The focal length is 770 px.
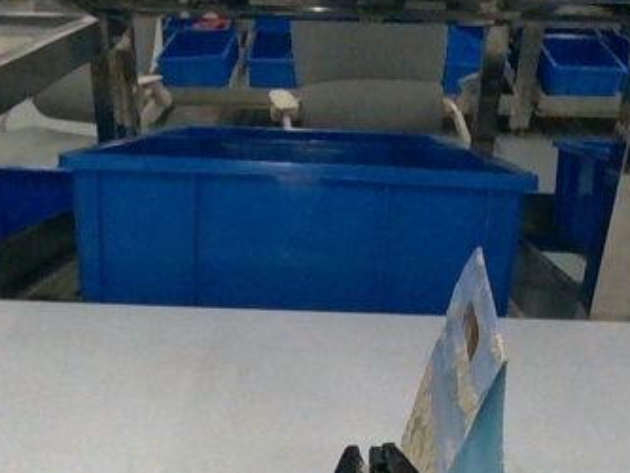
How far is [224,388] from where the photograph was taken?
59.3cm

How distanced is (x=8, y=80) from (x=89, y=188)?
0.939ft

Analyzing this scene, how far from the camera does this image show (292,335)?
66.8 cm

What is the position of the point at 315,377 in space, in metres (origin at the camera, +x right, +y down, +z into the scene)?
(0.001, 0.114, 0.609)

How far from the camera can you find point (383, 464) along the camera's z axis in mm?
91

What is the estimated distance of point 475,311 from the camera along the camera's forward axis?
417 millimetres

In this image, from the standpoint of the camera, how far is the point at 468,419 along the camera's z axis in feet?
1.233

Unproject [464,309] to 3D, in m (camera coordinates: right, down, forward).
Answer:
(0.086, 0.042, 0.439)

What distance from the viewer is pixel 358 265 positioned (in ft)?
2.511

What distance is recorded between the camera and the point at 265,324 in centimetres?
68.5

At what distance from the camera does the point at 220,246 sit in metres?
0.763

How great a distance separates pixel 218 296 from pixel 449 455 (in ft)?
1.371

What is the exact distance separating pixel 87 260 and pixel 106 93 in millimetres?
626

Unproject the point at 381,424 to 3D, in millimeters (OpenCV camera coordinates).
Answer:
(49, 140, 555)

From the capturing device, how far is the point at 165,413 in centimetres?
56.2
